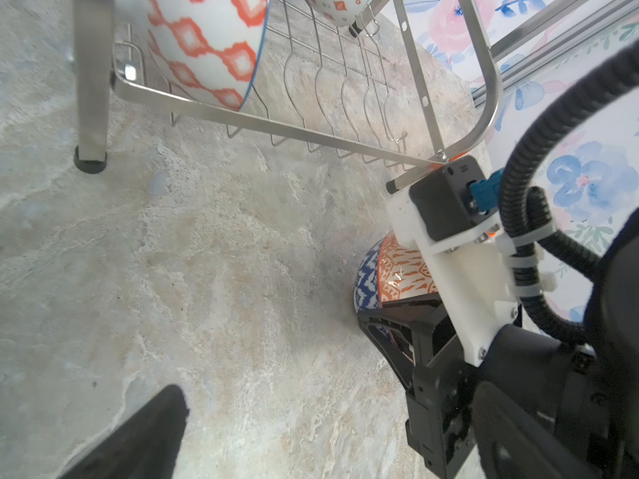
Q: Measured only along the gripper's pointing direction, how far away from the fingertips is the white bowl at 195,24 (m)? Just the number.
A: 0.085
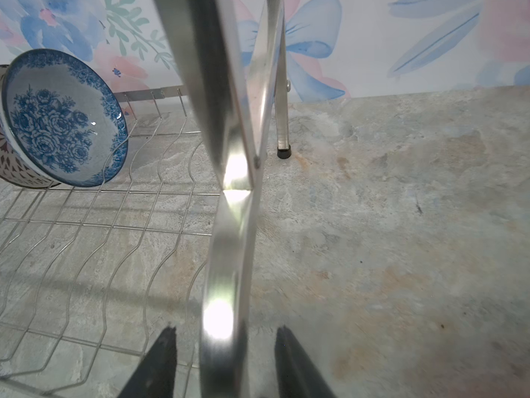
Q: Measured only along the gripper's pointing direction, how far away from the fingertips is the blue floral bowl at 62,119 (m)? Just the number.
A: 0.198
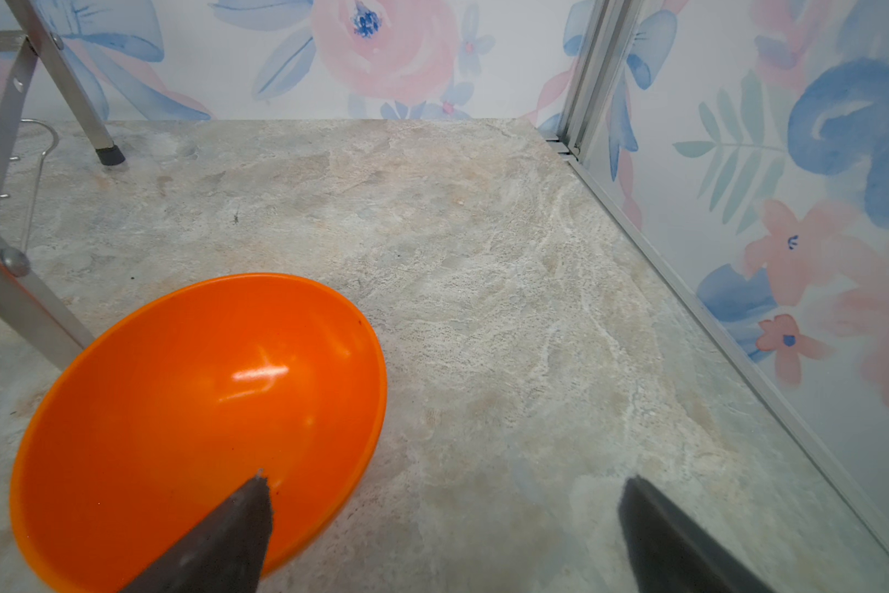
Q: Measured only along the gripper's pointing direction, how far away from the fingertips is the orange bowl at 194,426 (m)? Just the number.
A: 0.049
